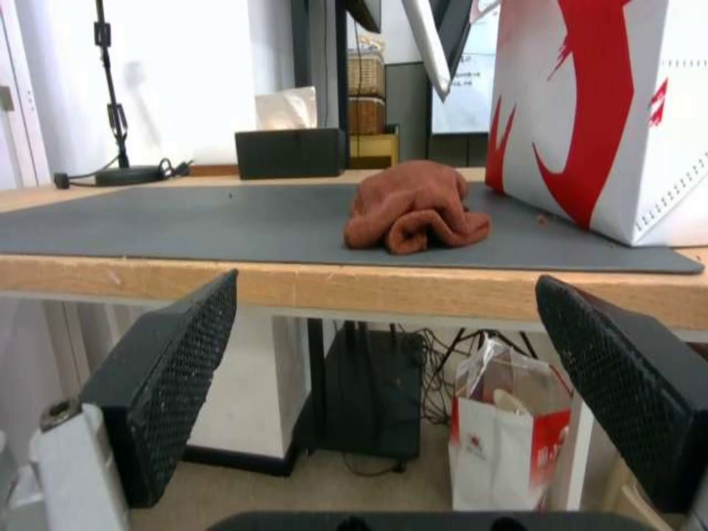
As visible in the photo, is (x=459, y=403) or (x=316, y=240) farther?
(x=459, y=403)

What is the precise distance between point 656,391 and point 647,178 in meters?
0.240

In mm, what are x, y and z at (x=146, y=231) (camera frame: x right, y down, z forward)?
(-223, -30, 379)

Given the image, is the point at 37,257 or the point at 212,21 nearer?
the point at 37,257

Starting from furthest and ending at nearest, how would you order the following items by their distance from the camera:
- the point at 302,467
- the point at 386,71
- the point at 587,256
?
the point at 386,71
the point at 302,467
the point at 587,256

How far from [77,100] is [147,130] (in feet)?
0.729

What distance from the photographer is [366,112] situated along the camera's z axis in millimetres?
2403

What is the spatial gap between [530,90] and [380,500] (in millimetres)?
970

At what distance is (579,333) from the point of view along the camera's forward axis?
99mm

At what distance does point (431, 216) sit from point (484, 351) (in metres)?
0.982

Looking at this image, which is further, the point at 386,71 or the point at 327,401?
the point at 386,71

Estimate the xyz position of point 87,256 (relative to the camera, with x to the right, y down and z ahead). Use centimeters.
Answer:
(-23.1, -0.8, 30.5)

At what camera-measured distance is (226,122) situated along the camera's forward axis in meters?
0.948

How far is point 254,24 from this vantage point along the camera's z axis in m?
0.920

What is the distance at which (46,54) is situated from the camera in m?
0.996

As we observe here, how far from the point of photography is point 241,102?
92.9 centimetres

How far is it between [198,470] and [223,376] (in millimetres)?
285

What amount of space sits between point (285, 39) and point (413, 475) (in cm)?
108.5

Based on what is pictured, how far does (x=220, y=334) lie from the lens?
108mm

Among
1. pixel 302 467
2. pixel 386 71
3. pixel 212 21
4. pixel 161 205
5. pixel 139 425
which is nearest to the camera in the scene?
pixel 139 425

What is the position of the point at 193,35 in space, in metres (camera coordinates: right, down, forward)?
(-0.419, -0.452, 0.917)

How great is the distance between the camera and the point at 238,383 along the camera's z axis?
111.8 centimetres

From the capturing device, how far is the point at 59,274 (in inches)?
12.01
